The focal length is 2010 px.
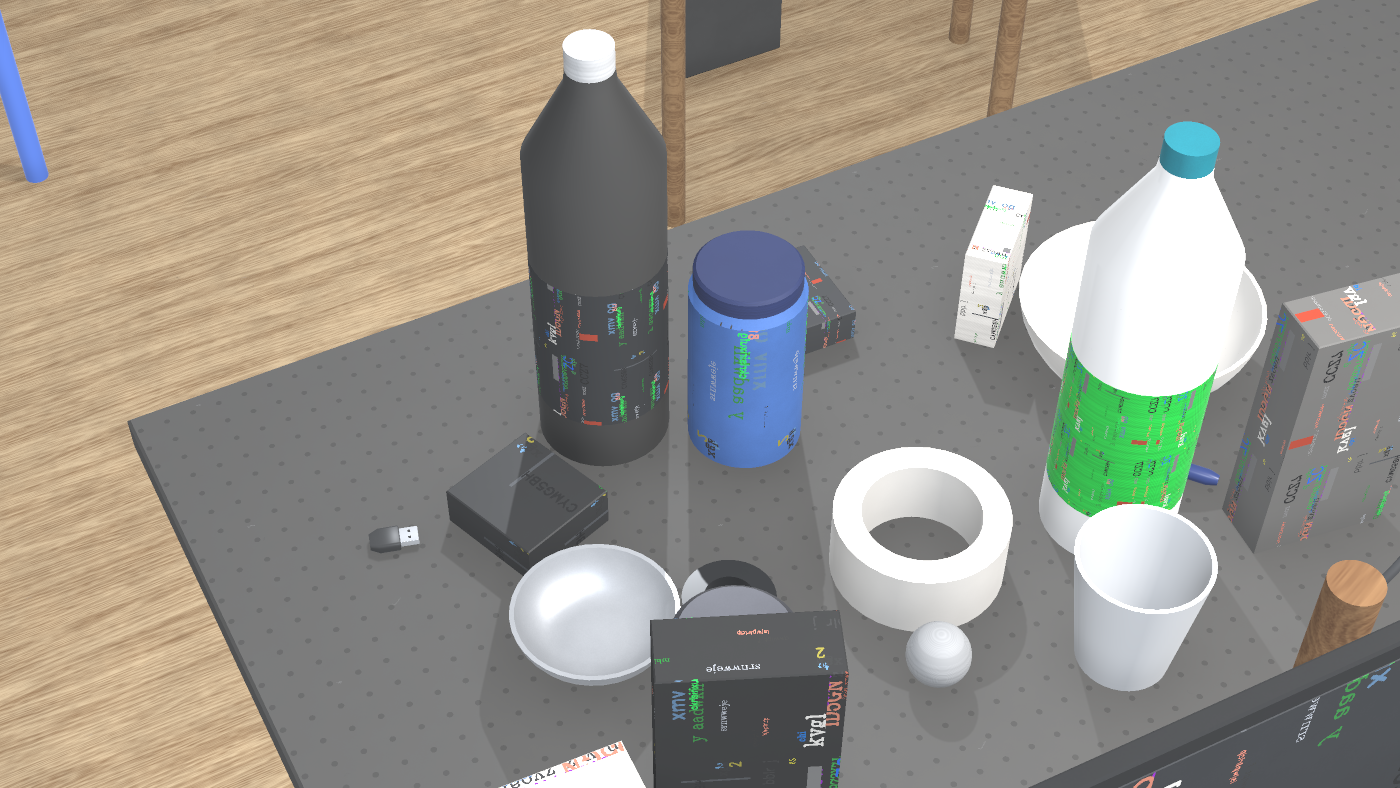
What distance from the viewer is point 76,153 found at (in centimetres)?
255.3

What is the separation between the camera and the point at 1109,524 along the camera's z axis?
1201mm

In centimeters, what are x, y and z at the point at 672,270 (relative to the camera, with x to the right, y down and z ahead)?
(-2.0, -9.1, 147.5)

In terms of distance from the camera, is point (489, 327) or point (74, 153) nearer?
point (489, 327)

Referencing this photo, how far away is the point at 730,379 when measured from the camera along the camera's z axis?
1.274 meters

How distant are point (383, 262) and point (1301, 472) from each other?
1407 millimetres

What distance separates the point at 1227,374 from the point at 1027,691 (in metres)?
0.265

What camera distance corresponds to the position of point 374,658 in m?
1.231

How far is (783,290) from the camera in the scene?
4.061 ft

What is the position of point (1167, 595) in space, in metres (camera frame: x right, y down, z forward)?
(0.284, 0.123, 1.223)

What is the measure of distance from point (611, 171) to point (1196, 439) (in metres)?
0.394

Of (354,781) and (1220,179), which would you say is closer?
(354,781)

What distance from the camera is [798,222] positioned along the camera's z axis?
4.964 ft

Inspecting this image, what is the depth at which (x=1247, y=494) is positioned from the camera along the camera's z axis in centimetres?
127.9

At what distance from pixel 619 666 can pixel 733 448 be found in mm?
177

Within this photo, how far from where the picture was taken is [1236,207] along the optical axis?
60.13 inches

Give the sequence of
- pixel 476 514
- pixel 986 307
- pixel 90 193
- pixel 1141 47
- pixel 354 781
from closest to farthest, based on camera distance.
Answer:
pixel 354 781 → pixel 476 514 → pixel 986 307 → pixel 90 193 → pixel 1141 47
